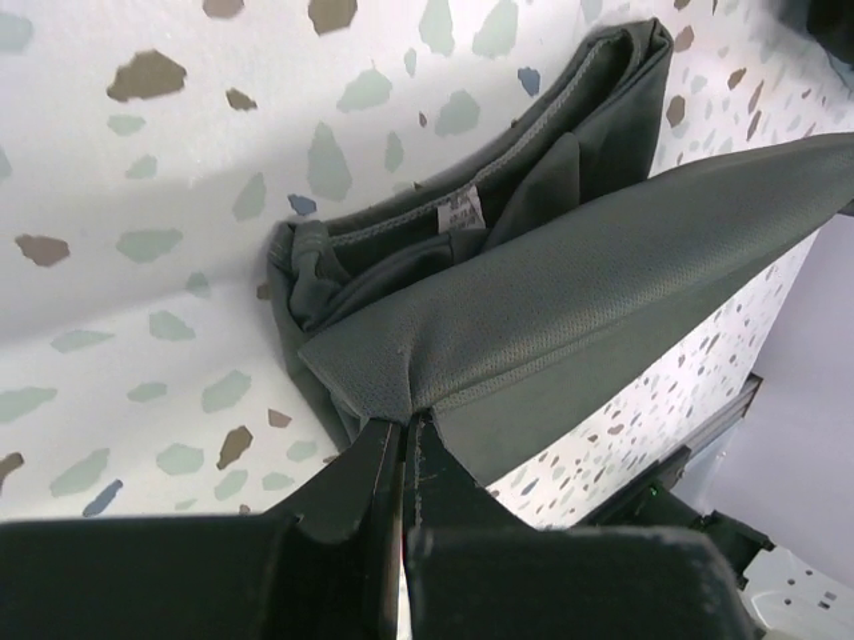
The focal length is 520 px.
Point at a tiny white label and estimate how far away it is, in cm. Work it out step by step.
Pixel: (458, 214)
Edges: (458, 194), (461, 228)
Apparent span = √((461 - 458)² + (228 - 194)²) = 34 px
Real span ≈ 1.4 cm
Distance = focal length · real span / apparent span = 520 · 1.4 / 34 = 21.4 cm
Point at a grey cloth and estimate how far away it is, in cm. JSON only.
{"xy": [582, 146], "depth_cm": 22.7}
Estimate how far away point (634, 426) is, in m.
0.503
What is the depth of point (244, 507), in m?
0.224
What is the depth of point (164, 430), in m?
0.182
